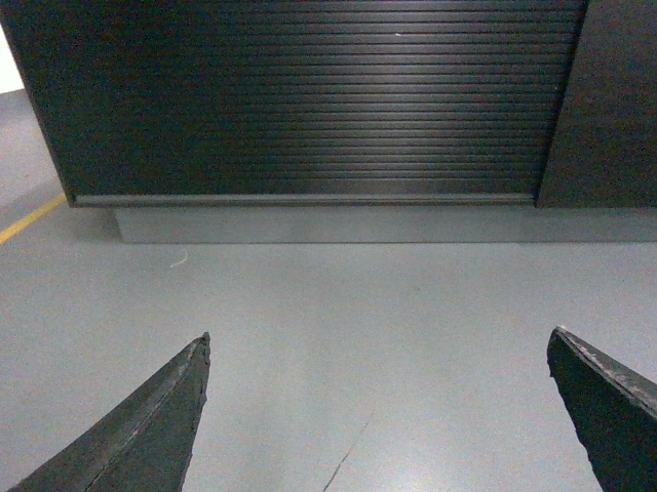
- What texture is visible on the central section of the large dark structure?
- It is covered with closely spaced horizontal ridges.
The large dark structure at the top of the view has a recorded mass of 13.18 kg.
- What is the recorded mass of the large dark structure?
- The recorded mass of the large dark structure is 13.18 kg.
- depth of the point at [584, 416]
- 8.6 cm
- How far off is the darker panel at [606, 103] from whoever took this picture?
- 97.7 cm
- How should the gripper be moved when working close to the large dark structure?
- The gripper should approach slowly so that its fingers do not strike or scrape the structure.
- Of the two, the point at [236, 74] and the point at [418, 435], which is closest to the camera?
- the point at [418, 435]
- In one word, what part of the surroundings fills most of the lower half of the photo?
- Floor.
